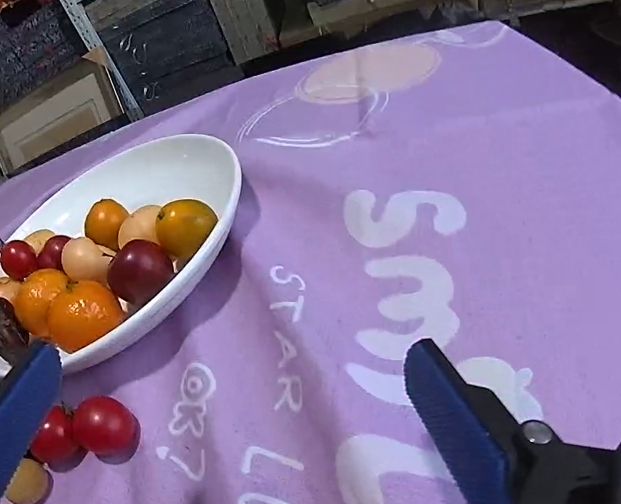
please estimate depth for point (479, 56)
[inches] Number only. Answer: 14.5
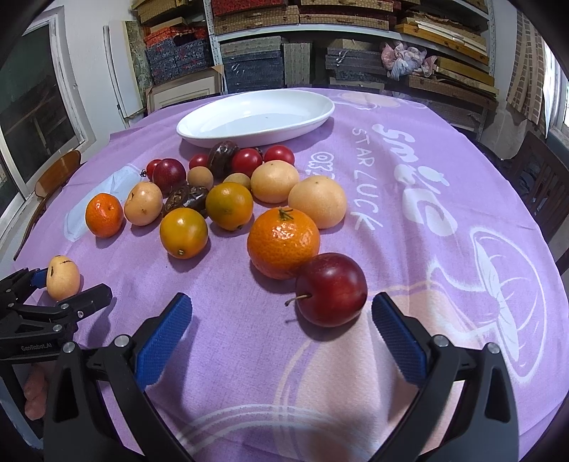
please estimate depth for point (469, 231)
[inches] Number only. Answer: 5.9
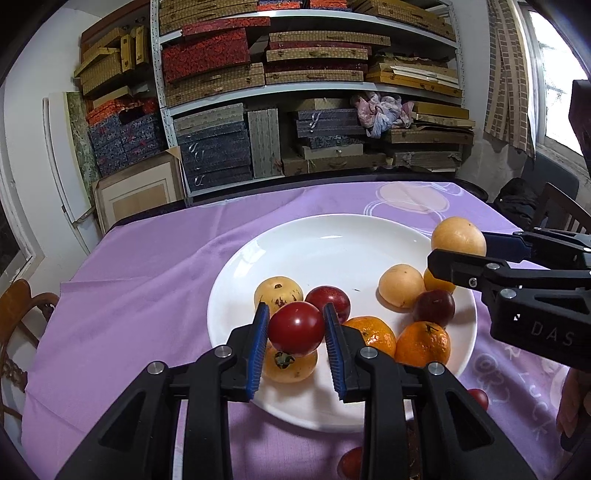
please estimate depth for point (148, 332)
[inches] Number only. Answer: 8.1
